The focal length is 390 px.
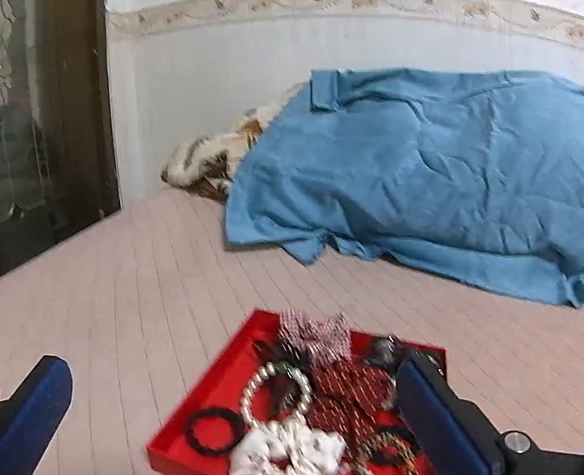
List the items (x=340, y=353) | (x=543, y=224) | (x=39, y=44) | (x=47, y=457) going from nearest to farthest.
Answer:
1. (x=47, y=457)
2. (x=340, y=353)
3. (x=543, y=224)
4. (x=39, y=44)

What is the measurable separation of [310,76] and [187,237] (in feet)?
1.750

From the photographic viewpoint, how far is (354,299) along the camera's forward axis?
56.3cm

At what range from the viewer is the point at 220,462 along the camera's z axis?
28.2 centimetres

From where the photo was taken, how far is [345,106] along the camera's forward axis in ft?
2.989

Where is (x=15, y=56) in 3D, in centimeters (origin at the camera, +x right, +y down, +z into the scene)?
(-72.0, -50.3, 75.3)

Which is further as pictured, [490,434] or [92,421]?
[92,421]

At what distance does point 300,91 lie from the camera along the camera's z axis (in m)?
0.934

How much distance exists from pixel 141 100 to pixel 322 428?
1.213 m

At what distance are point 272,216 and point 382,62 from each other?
20.97 inches

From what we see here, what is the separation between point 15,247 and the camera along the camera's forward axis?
87.3cm

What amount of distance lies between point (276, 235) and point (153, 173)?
0.773 metres

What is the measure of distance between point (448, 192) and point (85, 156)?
1048 mm

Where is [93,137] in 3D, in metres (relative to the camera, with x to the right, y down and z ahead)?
(-0.633, -0.332, 1.101)

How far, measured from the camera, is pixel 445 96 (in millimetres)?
836

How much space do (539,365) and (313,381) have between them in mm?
331

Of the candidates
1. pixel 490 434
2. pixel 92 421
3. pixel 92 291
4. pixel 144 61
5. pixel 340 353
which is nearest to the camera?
pixel 490 434

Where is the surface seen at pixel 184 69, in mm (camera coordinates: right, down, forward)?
(-323, -533, 1095)

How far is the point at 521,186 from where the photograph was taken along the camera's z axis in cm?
59.9

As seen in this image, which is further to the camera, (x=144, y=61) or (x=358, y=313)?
(x=144, y=61)

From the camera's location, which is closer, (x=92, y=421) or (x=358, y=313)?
(x=92, y=421)

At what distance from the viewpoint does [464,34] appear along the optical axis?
0.823 meters

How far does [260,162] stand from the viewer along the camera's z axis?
0.790 meters
